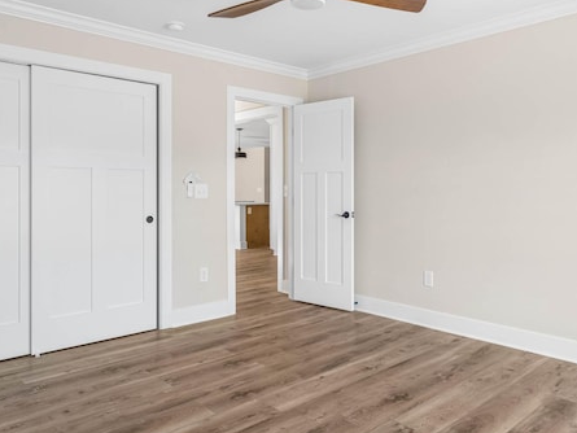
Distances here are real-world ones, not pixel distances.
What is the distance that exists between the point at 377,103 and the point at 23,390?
3.48 meters

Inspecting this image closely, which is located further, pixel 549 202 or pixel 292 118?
pixel 292 118

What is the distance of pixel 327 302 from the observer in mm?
4743

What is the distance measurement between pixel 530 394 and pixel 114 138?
135 inches

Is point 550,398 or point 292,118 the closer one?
point 550,398

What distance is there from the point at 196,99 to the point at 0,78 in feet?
4.76

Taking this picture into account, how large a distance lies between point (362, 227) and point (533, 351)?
1852mm

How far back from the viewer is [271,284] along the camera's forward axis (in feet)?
19.7

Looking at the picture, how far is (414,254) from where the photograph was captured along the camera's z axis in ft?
13.6

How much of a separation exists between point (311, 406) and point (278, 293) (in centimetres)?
290

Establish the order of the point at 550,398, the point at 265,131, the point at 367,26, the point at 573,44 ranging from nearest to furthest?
1. the point at 550,398
2. the point at 573,44
3. the point at 367,26
4. the point at 265,131

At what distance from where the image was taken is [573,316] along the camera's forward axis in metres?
3.12

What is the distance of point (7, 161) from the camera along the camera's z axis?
135 inches

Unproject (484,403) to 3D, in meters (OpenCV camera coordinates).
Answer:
(1.07, 1.03, 2.56)

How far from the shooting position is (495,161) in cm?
352

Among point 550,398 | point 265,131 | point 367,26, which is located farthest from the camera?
point 265,131

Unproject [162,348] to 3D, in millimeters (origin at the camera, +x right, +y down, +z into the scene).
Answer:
(-929, 980, 3673)

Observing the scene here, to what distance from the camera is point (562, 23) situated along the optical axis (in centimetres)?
312

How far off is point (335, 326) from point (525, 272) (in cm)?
162

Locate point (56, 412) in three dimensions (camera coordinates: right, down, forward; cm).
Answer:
(-121, 103, 264)

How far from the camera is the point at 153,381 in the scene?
9.92ft

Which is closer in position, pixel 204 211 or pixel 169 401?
pixel 169 401

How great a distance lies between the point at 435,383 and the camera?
286cm
